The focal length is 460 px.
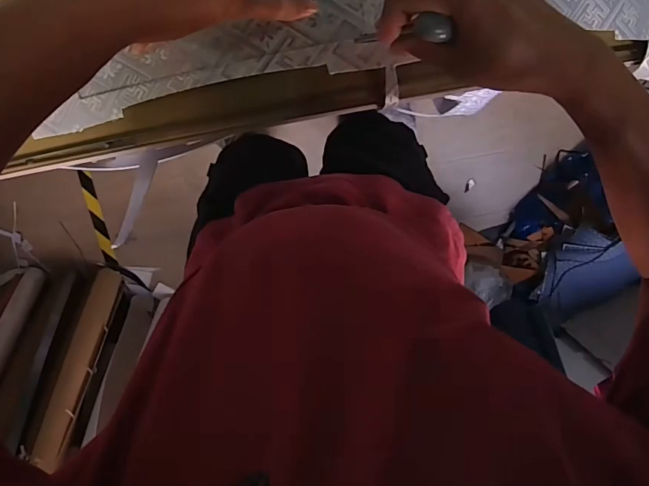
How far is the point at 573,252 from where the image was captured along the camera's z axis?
4.134 feet

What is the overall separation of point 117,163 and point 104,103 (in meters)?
0.19

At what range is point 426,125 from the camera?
1273mm

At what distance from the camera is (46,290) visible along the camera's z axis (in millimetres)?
1417

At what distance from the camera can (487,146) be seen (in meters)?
1.34

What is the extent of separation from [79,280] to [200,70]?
4.478ft

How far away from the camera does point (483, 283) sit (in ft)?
4.85

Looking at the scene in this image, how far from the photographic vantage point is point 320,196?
1.592 feet

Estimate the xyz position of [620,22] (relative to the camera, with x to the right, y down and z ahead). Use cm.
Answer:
(29.1, -18.3, 33.3)

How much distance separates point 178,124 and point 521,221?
51.07 inches

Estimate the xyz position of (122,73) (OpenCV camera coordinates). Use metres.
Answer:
(-0.168, -0.139, 0.340)

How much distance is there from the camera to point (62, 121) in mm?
357

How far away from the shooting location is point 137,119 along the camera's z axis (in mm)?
365

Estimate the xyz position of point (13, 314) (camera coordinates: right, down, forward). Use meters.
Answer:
(-1.040, 0.299, 1.318)

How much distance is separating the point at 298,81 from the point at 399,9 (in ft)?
0.44

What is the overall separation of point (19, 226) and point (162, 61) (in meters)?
1.47

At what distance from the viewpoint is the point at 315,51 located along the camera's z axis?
340 millimetres
